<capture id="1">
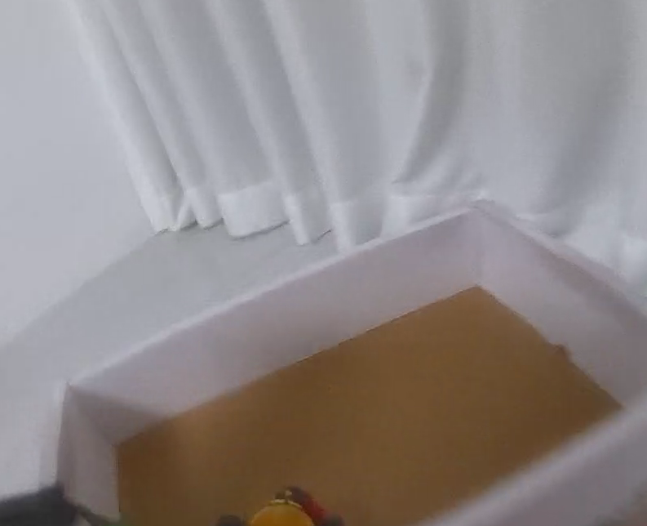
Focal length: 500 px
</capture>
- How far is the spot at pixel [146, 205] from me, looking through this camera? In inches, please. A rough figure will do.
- 40 inches
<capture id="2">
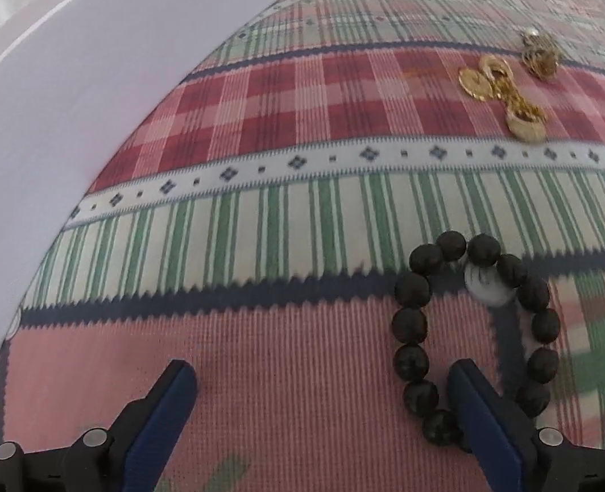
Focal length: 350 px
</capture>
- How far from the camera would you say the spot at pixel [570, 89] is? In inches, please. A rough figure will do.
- 7 inches
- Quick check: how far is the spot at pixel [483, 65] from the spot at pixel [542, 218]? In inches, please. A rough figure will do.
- 4 inches
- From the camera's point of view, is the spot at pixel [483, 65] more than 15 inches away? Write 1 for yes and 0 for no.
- 0
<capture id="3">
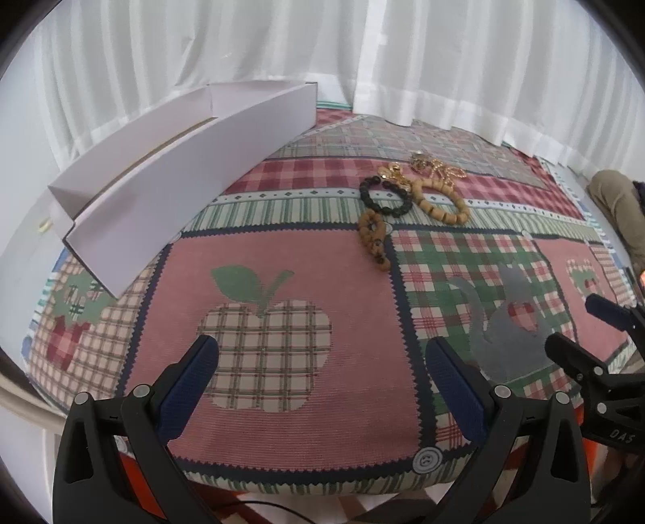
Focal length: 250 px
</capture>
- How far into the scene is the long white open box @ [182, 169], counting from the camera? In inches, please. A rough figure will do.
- 9 inches
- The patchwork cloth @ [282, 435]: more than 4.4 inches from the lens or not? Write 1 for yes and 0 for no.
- 1
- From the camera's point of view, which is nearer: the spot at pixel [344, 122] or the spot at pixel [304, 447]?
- The spot at pixel [304, 447]
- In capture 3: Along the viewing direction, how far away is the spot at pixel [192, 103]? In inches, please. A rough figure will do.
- 18 inches
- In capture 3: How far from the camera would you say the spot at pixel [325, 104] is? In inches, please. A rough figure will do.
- 22 inches
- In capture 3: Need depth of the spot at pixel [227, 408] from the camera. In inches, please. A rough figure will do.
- 6 inches
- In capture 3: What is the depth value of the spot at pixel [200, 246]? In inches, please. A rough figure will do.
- 10 inches
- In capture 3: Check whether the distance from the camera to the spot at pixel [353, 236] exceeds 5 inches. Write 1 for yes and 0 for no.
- 1
